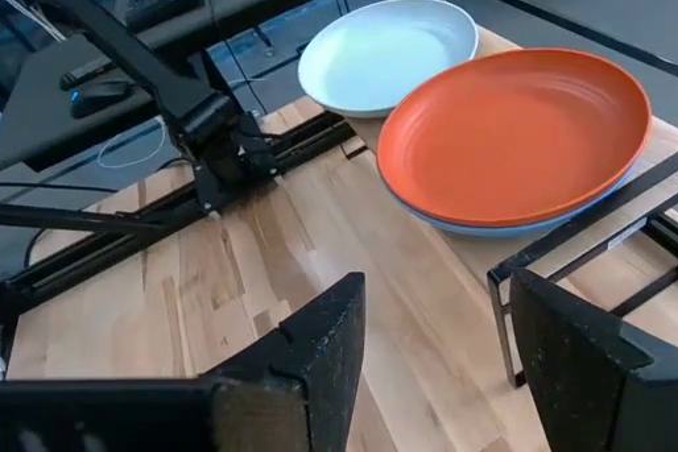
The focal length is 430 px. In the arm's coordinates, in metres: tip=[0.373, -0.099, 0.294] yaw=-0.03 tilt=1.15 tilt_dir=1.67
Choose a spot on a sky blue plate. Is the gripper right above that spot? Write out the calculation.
Sky blue plate: at (525, 228)
Spot straight below the gripper: below the image
Gap right in the image ≈ 0.037 m
Gap up in the image ≈ 0.116 m
Image right, in the arm's axes = (cos(yaw), sin(yaw)) = (cos(-0.03), sin(-0.03)) = (1.000, -0.030)
Image up, in the arm's axes = (-sin(yaw), cos(yaw)) = (0.030, 1.000)
Move = gap right * image right + gap up * image up = 0.037 * (1.000, -0.030) + 0.116 * (0.030, 1.000) = (0.040, 0.115) m
Goal = tip + move = (0.373, -0.099) + (0.040, 0.115) = (0.413, 0.016) m
Length of the move = sqrt(0.040^2 + 0.115^2) = 0.122 m
Lined up (within 0.02 m)? 0.122 >= 0.02, so no
